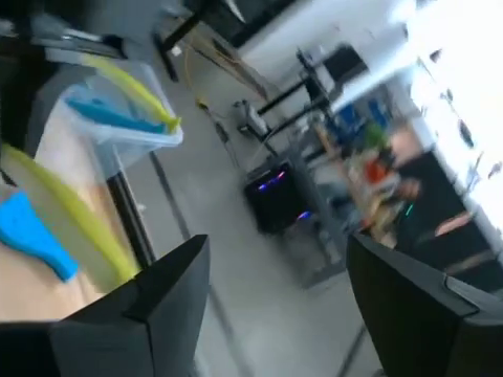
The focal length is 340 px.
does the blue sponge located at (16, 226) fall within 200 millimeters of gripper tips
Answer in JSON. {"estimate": false}
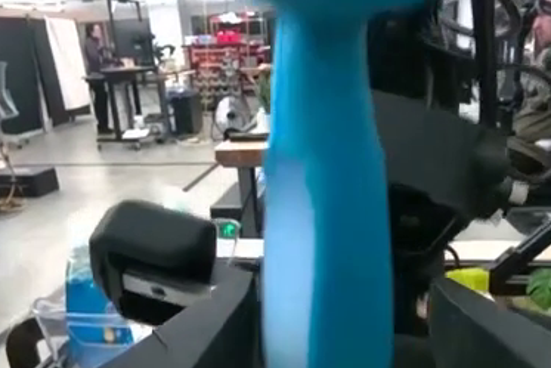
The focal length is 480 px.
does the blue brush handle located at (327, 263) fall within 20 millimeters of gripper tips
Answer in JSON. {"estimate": false}
